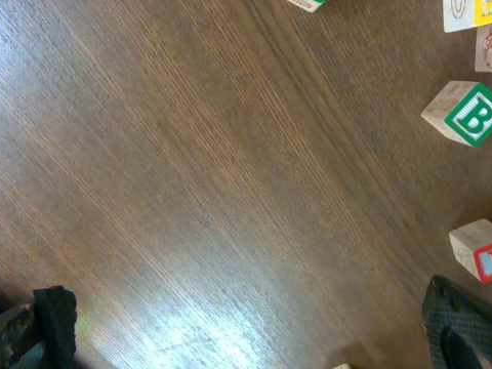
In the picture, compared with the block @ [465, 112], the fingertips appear lower.
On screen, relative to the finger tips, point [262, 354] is lower.
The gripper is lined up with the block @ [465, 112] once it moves 0.144 m to the right and 0.022 m up.
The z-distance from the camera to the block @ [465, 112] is 0.210 m.
